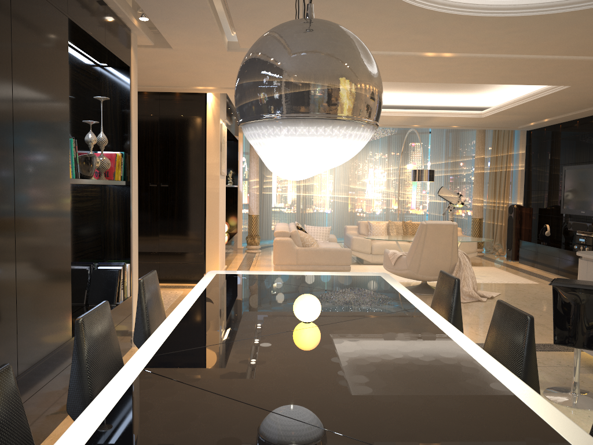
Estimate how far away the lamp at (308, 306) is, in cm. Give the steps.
Endpoints: (307, 293), (307, 322)
Actual size ≈ 13.0 cm
Apparent size = 322 - 293 = 29 px
Focal length ≈ 510 px
Depth = focal length * actual size / apparent size = 510 * 13.0 / 29 = 228.6 cm
